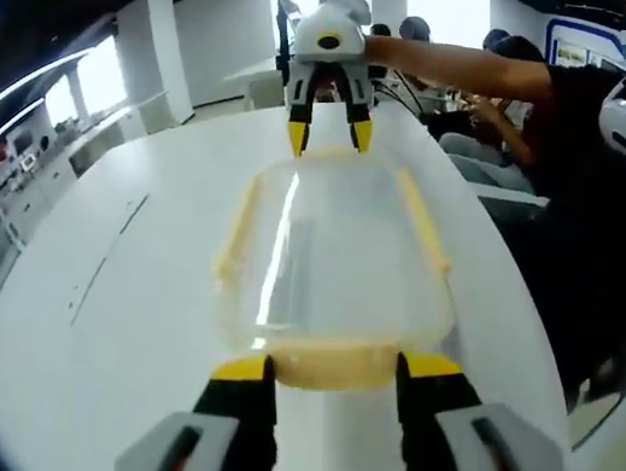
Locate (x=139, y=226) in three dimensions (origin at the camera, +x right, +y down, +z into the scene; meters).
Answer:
(-0.283, -0.015, 0.344)

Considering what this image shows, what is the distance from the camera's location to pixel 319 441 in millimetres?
133

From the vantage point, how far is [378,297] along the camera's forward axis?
7.60 inches

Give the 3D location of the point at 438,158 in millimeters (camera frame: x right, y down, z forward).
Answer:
(213, -132, 385)

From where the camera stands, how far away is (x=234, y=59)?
3.878 meters

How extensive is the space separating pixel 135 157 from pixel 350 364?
0.829 metres

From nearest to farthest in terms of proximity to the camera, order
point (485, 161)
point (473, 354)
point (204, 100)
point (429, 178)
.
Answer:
1. point (473, 354)
2. point (429, 178)
3. point (485, 161)
4. point (204, 100)

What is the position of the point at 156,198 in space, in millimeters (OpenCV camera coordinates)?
(-288, -67, 400)

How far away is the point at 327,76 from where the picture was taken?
0.269 metres

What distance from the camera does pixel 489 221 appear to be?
264 millimetres

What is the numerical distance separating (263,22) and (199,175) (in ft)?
15.849

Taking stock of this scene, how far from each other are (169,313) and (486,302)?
0.310 m

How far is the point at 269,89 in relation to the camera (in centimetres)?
245.6

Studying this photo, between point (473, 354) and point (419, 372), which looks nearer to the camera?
point (419, 372)

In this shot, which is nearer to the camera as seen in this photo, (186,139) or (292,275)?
(292,275)

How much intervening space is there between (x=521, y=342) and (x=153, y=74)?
4.739 m

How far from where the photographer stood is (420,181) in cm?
33.8

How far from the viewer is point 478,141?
883mm

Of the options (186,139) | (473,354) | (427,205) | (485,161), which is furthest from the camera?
(485,161)

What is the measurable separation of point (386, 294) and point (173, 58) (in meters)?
4.863

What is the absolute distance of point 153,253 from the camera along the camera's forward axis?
0.963 feet

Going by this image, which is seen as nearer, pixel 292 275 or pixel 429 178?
pixel 292 275

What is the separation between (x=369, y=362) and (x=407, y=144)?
16.79 inches
